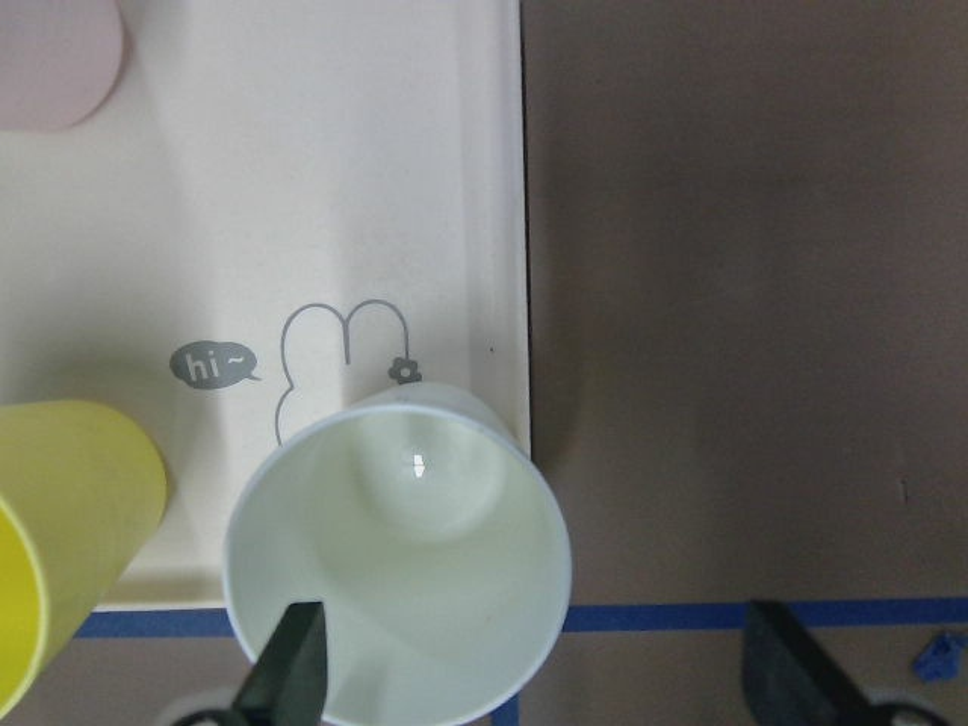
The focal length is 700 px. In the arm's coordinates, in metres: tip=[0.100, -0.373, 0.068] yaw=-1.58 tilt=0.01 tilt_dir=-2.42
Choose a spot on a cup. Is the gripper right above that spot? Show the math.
Cup: pixel (403, 552)
Where the gripper would land: (542, 617)
Error right in the image: about -0.040 m
Error up in the image: about -0.013 m (as if seen from straight overhead; perspective puts the point's pixel above the landing spot)
Image right, in the arm's axes = (cos(yaw), sin(yaw)) = (cos(-1.58), sin(-1.58)) = (-0.009, -1.000)
Image up, in the arm's axes = (-sin(yaw), cos(yaw)) = (1.000, -0.009)
Move = error right * image right + error up * image up = -0.040 * (-0.009, -1.000) + (-0.013) * (1.000, -0.009) = (-0.013, 0.040) m
Target = tip + move = (0.100, -0.373) + (-0.013, 0.040) = (0.087, -0.333) m
Length of the move = sqrt((-0.013)^2 + 0.040^2) = 0.042 m
Lined up (within 0.02 m)? 0.042 >= 0.02, so no
